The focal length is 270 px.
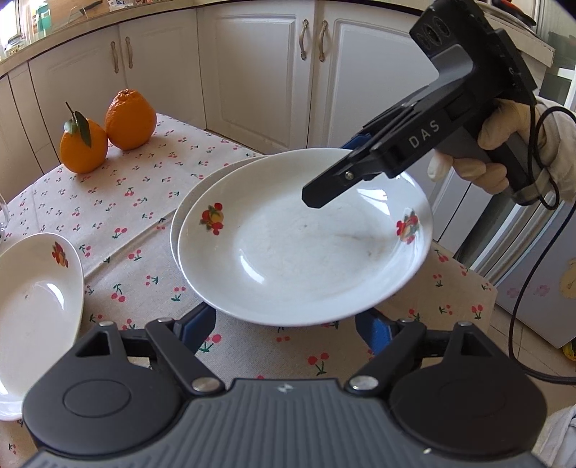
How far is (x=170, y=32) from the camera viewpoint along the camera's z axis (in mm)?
797

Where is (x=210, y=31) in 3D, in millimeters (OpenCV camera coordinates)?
(-318, -901, 850)

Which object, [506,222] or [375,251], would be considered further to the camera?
[506,222]

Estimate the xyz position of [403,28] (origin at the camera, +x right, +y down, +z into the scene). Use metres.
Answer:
(0.305, -0.552, 0.477)

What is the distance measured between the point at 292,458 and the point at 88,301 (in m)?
0.219

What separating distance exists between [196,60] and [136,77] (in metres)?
0.305

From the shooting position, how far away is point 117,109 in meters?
0.287

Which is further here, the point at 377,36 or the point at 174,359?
the point at 377,36

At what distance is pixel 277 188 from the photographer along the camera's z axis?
235mm

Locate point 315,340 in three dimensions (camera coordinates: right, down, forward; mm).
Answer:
(21, 67, 173)

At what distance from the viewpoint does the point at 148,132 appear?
0.339 m

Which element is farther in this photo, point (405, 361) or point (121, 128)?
point (121, 128)

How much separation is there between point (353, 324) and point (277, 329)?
0.178 feet

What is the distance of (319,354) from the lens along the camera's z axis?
0.167 meters

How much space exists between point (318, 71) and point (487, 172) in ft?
2.492

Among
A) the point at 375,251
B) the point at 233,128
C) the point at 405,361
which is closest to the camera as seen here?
the point at 405,361

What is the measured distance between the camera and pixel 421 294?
7.80 inches

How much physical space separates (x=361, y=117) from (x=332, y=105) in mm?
108

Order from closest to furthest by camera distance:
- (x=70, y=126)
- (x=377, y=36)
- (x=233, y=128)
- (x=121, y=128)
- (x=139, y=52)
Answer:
(x=70, y=126), (x=121, y=128), (x=377, y=36), (x=139, y=52), (x=233, y=128)

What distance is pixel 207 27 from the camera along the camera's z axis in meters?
0.844

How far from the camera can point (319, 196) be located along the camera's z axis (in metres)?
0.167

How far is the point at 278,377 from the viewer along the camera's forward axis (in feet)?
0.512

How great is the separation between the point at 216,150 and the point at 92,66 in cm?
88.4
